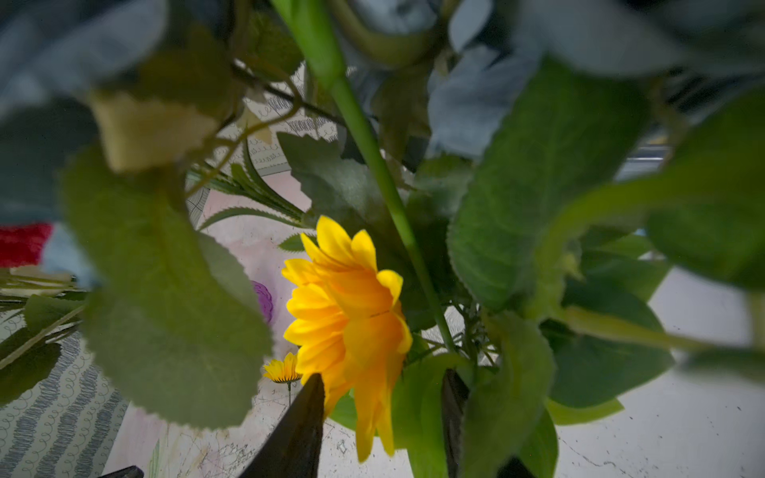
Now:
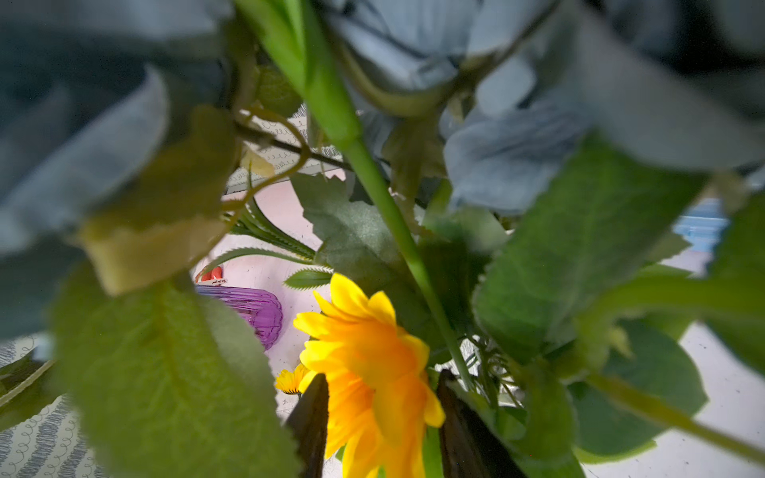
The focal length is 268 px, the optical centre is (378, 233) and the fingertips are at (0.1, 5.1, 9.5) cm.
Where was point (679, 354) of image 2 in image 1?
[647, 313]
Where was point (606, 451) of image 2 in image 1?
[577, 404]
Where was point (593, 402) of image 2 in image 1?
[566, 355]
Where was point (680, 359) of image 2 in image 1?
[647, 318]
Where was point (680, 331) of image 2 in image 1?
[649, 293]
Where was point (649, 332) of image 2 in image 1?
[620, 292]
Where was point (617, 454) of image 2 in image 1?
[587, 409]
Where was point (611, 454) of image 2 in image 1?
[582, 408]
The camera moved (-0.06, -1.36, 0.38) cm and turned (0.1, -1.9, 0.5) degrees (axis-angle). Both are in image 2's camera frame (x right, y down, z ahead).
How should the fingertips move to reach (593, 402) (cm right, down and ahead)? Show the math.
In image 1: (566, 355)
Lens distortion: small
With the camera's turn undone = (566, 355) rotated by (-0.1, 1.9, -0.5) degrees = (581, 357)
Shift in y = 357 − 402 = -45 px
Pixels from centre = 357 − 233 = 124 px
Depth = (focal length × move down − pixels from centre × move ahead) / shift = (268 × (-1.36) − 124 × 0.38) / (-45) = (-364.48 − 47.12) / (-45) = -411.6 / (-45) = 9.1 cm
Right of the camera ≈ 7.3 cm
Down from the camera ≈ 5.4 cm
Offset = (right, down, depth) − fingertips = (7.3, 5.4, 9.1) − (0.1, 5.1, 9.5) = (7.2, 0.3, -0.4) cm
Is that point where the fingertips would close? no
